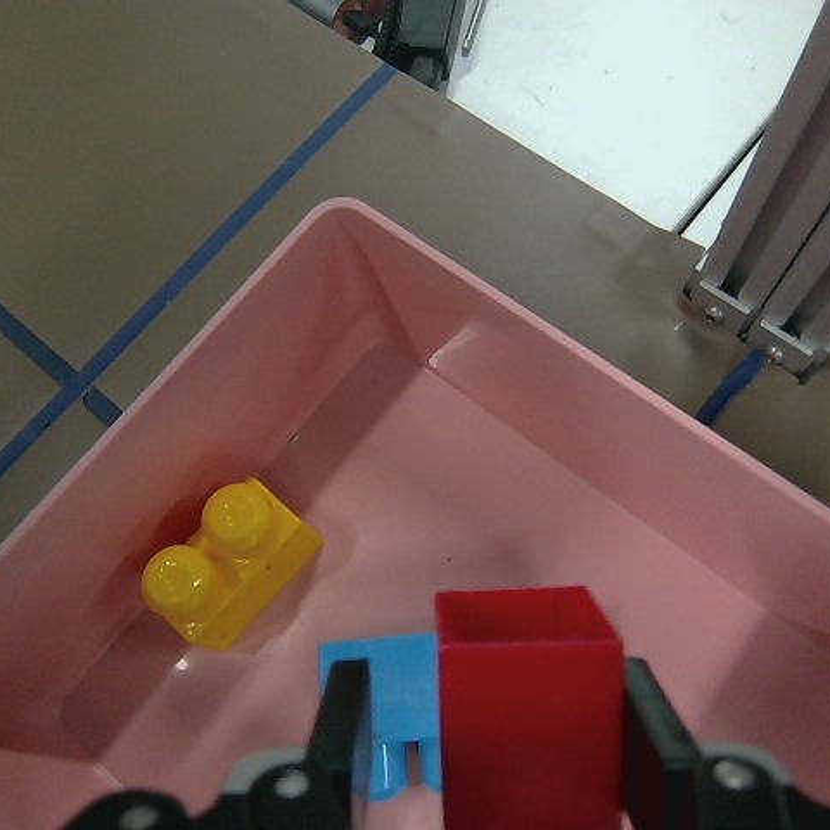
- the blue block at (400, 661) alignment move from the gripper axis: left by 2.3 cm, then down by 5.1 cm
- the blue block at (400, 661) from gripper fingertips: 14.9 cm
